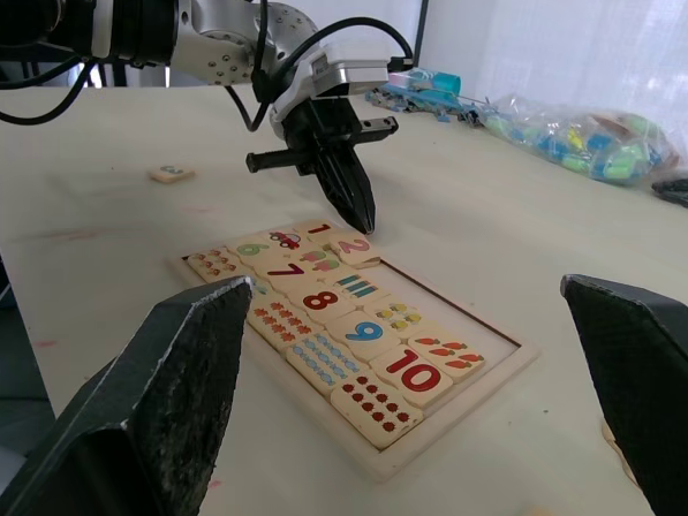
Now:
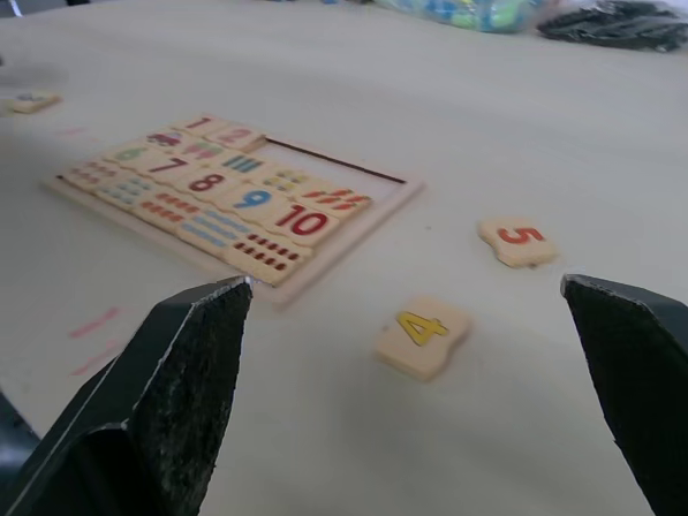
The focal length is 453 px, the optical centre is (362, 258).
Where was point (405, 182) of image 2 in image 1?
[520, 346]
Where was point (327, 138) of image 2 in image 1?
[440, 274]
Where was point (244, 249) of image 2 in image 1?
[353, 393]
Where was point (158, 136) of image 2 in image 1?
[280, 235]
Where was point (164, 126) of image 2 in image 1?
[286, 225]
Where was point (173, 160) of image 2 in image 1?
[291, 266]
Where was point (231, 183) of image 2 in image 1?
[344, 307]
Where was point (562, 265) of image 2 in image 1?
out of view
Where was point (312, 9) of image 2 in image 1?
[428, 126]
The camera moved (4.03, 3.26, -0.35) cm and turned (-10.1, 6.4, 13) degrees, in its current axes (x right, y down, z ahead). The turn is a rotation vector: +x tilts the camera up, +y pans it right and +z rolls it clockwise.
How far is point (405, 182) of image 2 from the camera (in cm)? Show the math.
Same point in image 1: (520, 346)
Lens distortion: small
Without the rotation = (520, 346) rotated by (10.1, -6.4, -13) degrees = (470, 234)
Shift in x = 470 - 405 = 65 px
Pixels from centre = 470 - 362 = 108 px
Depth = (focal length * move right - pixels from centre * move ahead) / shift = (453 * 4.03 - 108 * (-0.35)) / 65 = (1825.59 - (-37.8)) / 65 = 1863.39 / 65 = 28.7 cm
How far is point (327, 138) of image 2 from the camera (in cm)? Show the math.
Same point in image 1: (440, 274)
Lens distortion: small
Without the rotation = (440, 274) rotated by (10.1, -6.4, -13) degrees = (382, 182)
Shift in x = 382 - 327 = 55 px
Pixels from centre = 382 - 362 = 20 px
Depth = (focal length * move right - pixels from centre * move ahead) / shift = (453 * 4.03 - 20 * (-0.35)) / 55 = (1825.59 - (-7)) / 55 = 1832.59 / 55 = 33.3 cm
